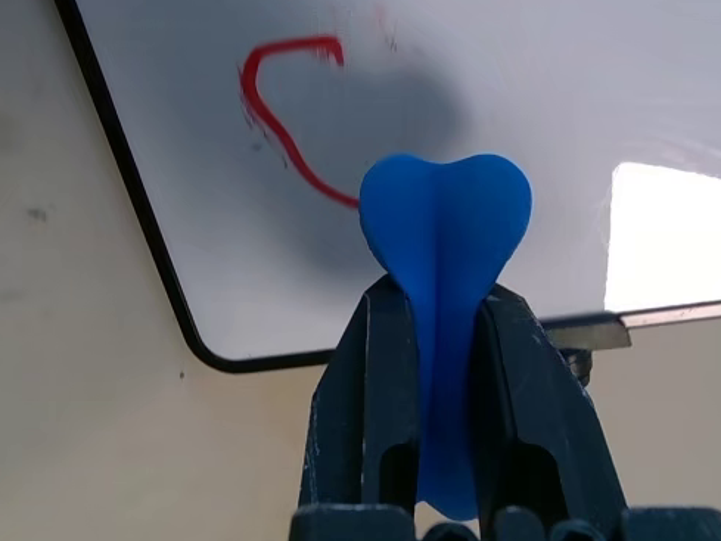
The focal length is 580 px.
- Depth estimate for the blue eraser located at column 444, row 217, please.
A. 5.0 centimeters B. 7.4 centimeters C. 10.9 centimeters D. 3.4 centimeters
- C
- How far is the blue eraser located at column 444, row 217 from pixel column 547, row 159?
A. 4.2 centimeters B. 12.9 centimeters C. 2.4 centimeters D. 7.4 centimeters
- D
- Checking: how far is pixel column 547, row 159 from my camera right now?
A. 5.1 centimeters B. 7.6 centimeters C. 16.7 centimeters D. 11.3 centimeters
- C
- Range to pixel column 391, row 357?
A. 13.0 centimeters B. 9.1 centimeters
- B
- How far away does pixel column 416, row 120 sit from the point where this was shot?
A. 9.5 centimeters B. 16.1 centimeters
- B
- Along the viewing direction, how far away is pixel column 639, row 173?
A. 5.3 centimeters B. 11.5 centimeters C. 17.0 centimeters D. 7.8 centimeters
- C
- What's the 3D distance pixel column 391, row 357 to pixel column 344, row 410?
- 1.2 centimeters
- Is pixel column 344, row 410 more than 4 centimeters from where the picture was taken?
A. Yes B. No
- A
